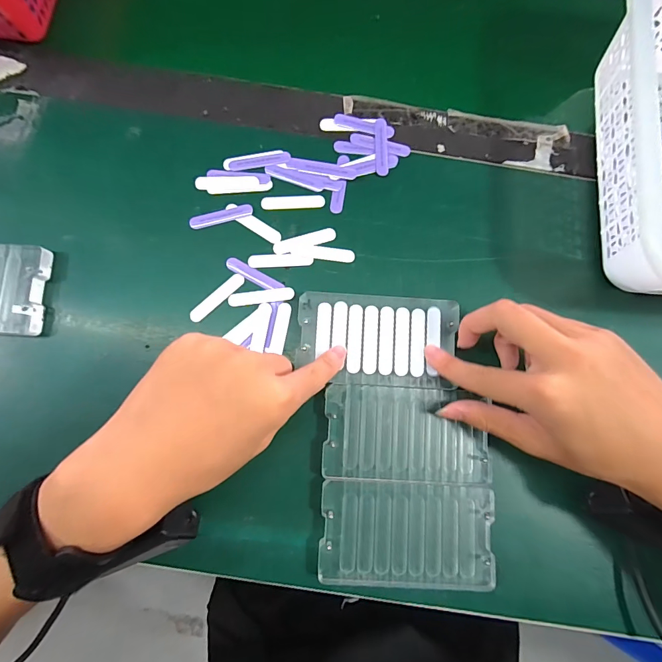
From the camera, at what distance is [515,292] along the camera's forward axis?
11.74 inches

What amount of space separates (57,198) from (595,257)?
1.431 feet

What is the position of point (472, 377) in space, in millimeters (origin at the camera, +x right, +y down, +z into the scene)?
(94, 31, 245)

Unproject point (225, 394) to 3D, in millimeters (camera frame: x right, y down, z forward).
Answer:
(-55, 33, 192)

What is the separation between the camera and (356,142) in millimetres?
312

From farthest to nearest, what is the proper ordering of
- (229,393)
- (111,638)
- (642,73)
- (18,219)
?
(111,638)
(18,219)
(642,73)
(229,393)

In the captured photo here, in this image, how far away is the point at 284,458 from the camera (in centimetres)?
27.9

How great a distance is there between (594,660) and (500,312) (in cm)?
122.8

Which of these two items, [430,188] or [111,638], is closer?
[430,188]

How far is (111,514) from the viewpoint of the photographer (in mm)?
179

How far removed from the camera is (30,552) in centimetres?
17.5

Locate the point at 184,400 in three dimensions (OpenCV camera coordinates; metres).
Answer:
(-0.076, 0.036, 0.191)

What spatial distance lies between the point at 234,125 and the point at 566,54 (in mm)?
314

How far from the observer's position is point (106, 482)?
0.18 metres

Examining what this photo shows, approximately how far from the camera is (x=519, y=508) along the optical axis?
27.2 centimetres

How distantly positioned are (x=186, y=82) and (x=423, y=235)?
0.24 meters

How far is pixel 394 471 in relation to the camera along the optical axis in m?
0.27

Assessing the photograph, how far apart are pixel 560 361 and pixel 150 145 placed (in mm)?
341

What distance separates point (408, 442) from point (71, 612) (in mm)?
850

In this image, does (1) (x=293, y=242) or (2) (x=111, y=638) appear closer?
(1) (x=293, y=242)

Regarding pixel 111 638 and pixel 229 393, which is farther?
pixel 111 638

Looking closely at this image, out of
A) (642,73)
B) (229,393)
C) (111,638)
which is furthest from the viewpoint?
(111,638)

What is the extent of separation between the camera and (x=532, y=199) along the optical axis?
0.31 meters
